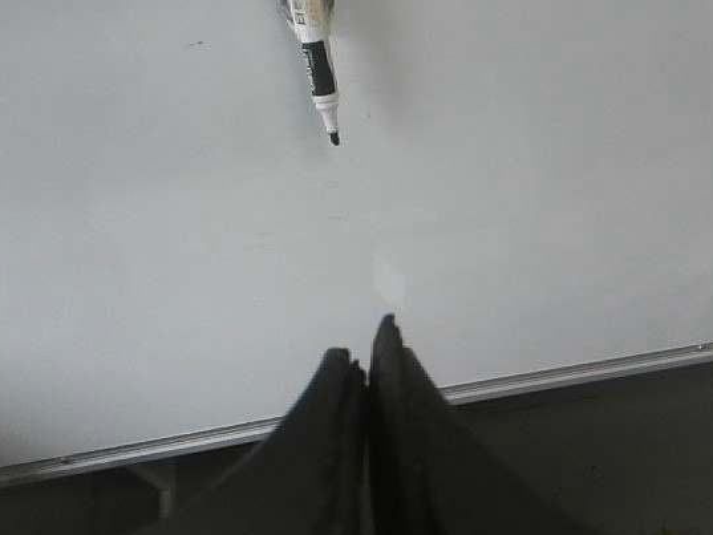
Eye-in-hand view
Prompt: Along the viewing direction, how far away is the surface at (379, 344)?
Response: Its depth is about 12.2 cm.

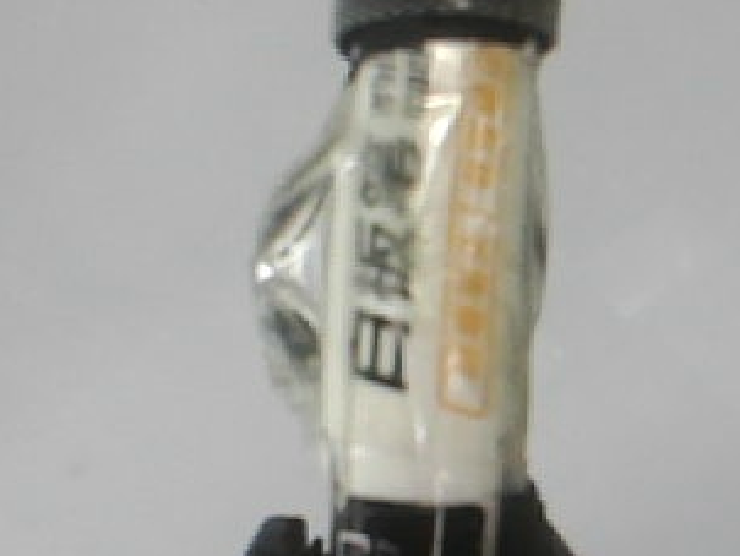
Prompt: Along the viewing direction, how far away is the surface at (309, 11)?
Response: Its depth is about 34.7 cm.

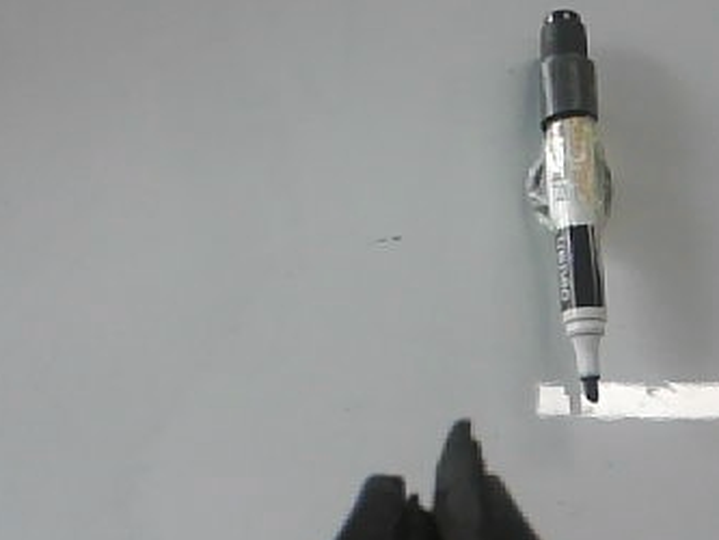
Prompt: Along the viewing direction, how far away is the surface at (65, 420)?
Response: Its depth is about 37.4 cm.

